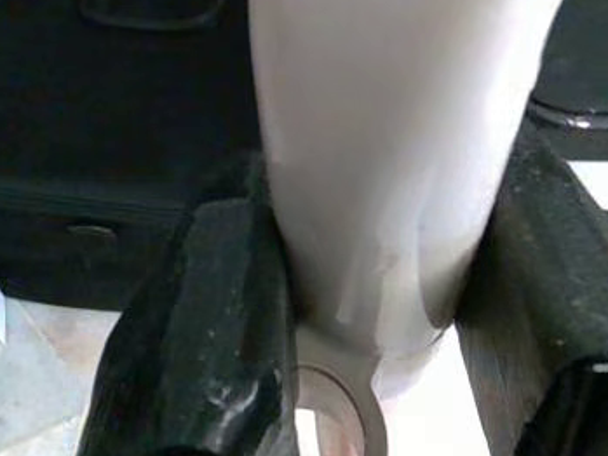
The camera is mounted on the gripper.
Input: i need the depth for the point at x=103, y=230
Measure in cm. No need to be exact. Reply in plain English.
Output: About 67 cm from the camera.
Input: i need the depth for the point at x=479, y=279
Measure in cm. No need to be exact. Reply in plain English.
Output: Close to 7 cm.
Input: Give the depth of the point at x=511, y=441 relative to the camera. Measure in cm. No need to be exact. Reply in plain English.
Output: It's roughly 6 cm from the lens.
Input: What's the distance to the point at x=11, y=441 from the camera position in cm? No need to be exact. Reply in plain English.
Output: About 76 cm from the camera.
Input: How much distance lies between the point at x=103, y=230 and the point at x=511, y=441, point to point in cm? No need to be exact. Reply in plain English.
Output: They're about 64 cm apart.
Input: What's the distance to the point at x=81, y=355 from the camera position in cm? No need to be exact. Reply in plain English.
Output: Depth: 81 cm.
